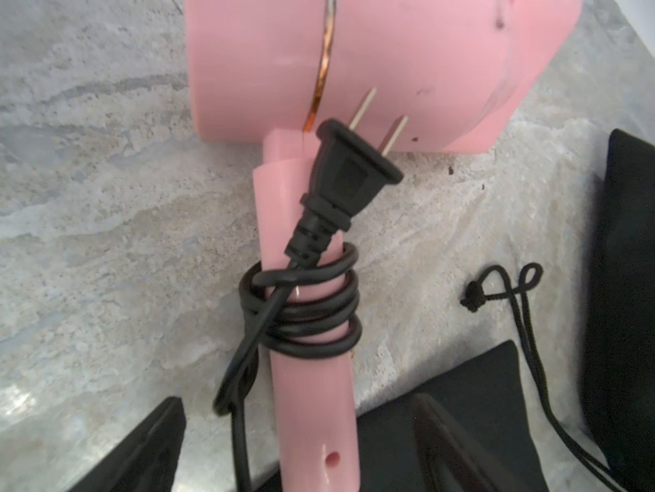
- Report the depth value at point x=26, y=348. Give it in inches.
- 3.6 in
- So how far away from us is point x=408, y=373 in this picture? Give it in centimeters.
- 15.3 cm
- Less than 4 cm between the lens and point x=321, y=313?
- no
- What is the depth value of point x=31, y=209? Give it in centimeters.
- 9.6 cm
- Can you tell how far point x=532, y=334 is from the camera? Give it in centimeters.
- 18.5 cm
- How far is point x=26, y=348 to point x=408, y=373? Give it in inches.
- 6.7 in
